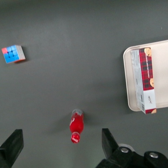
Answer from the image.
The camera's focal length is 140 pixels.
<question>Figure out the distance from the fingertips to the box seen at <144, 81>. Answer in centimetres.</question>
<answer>approximately 41.2 cm</answer>
